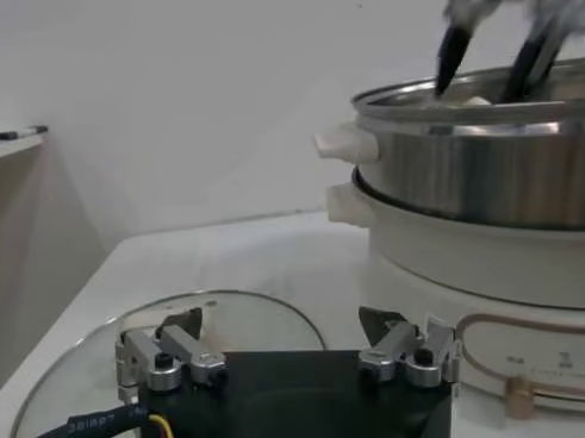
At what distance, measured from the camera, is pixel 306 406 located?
0.14 meters

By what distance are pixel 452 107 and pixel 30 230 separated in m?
0.76

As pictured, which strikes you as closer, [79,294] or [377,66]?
[79,294]

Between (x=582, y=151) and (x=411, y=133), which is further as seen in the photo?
(x=411, y=133)

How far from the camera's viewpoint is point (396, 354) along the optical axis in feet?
0.54

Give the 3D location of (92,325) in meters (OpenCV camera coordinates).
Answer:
(-0.245, 0.130, 0.456)

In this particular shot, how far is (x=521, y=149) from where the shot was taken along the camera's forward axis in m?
0.23

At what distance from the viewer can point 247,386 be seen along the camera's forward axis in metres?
0.15

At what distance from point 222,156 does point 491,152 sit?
505 mm

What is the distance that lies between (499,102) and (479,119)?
231 mm

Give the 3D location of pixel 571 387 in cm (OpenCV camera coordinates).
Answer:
(18.5, 11.2, 27.4)

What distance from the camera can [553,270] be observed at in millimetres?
252

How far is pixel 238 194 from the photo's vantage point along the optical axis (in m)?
0.70

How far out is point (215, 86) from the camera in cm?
63.7

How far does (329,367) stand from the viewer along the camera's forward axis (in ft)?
0.53

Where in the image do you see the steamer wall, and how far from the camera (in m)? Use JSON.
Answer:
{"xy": [508, 167], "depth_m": 0.239}

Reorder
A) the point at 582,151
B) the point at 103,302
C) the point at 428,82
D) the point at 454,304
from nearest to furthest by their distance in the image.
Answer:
the point at 582,151 < the point at 454,304 < the point at 428,82 < the point at 103,302

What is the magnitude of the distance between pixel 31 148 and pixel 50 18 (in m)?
0.22
